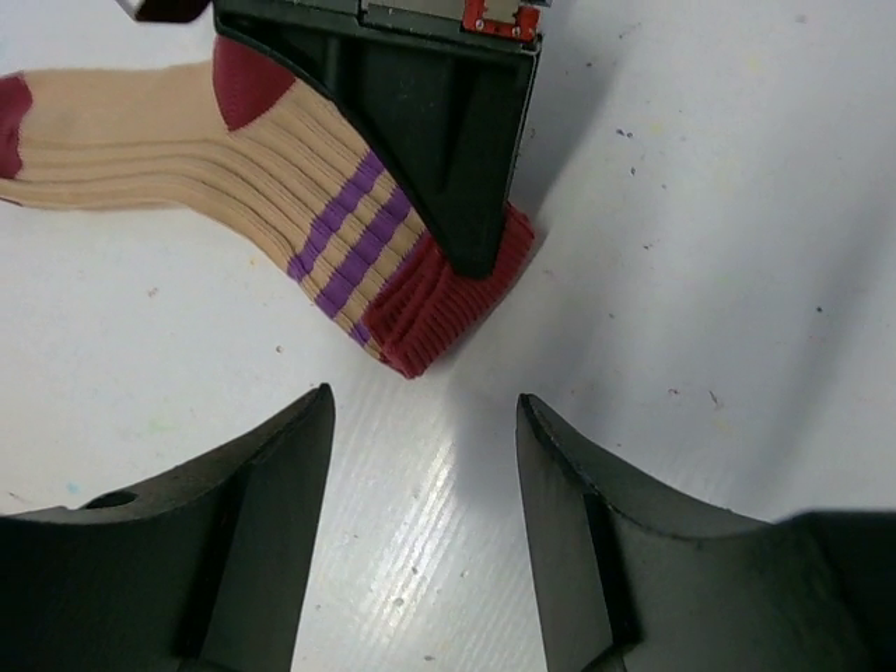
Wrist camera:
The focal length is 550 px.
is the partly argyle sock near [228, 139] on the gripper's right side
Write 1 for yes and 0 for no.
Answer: 0
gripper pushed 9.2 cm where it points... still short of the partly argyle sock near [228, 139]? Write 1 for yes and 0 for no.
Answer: 1
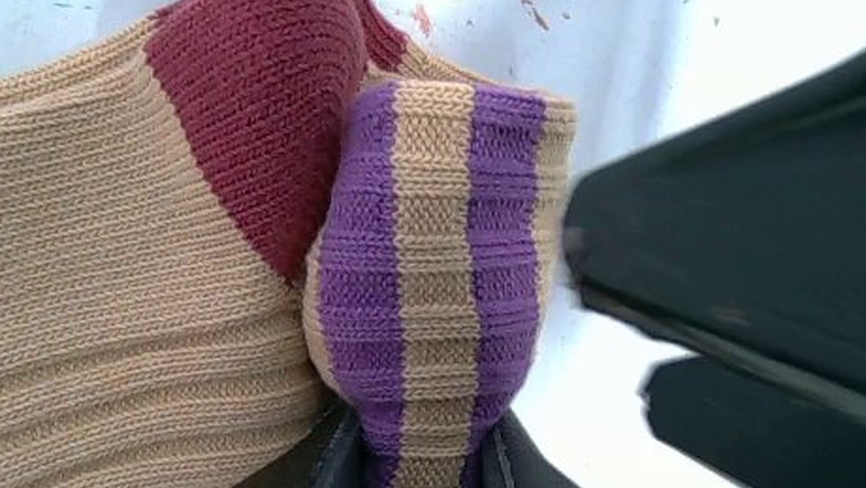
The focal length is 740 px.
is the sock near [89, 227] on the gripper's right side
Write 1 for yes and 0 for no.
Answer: 0
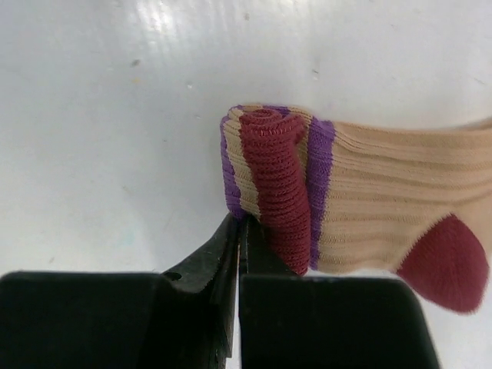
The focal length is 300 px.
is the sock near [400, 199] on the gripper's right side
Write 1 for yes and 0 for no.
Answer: 1
